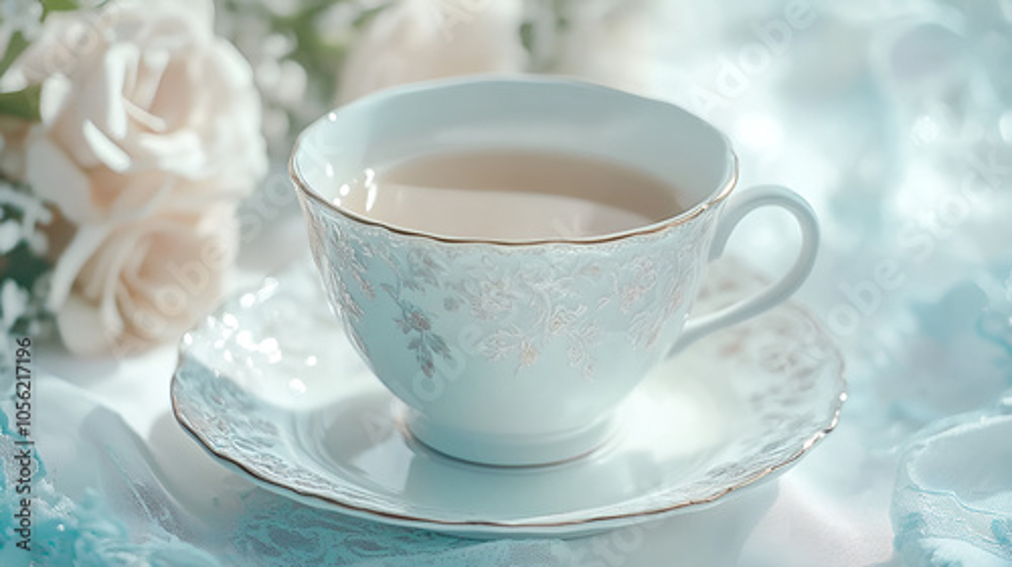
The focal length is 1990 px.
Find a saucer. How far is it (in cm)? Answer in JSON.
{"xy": [385, 474], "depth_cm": 43.7}
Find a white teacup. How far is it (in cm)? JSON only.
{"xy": [523, 296], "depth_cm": 41.2}
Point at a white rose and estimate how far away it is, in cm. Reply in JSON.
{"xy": [146, 280], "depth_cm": 49.7}
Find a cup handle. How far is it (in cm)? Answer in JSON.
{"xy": [776, 288], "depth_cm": 46.0}
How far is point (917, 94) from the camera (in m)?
0.58
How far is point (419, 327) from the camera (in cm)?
42.3
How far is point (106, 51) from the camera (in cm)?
47.7
